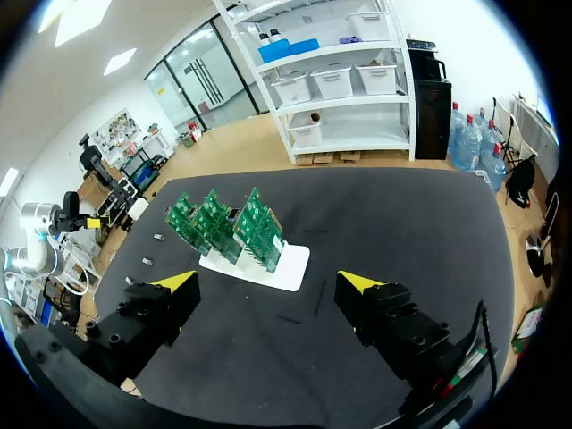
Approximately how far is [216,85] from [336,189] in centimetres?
382.1

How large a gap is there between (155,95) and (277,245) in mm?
5122

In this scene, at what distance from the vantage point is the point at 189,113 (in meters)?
3.74

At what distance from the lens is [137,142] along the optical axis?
319.3 centimetres

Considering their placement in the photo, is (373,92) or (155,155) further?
(155,155)

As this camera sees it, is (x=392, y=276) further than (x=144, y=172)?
No

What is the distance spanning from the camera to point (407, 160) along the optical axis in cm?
128.2

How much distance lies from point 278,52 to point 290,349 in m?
1.49

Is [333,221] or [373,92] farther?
[373,92]

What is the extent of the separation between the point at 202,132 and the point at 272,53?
354.7cm

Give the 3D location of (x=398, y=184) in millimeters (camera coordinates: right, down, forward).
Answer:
(248, -48, 318)

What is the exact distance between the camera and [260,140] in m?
2.45

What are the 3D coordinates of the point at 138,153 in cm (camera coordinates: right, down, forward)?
(-289.1, -117.4, 311.9)

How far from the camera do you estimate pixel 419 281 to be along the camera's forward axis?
194 mm

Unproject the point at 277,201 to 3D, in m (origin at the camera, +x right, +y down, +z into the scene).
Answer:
(0.007, -0.016, 0.421)

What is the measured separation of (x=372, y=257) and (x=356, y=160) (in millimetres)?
1441

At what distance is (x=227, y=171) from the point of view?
7.232 ft

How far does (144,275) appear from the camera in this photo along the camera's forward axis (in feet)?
1.40

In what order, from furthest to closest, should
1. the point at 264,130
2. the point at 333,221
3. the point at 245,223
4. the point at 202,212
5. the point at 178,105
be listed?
1. the point at 178,105
2. the point at 264,130
3. the point at 333,221
4. the point at 202,212
5. the point at 245,223

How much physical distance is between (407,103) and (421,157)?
0.49 m

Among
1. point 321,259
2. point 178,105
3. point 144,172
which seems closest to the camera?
point 321,259

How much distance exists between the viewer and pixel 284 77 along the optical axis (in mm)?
1286

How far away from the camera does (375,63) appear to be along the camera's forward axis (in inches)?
38.49
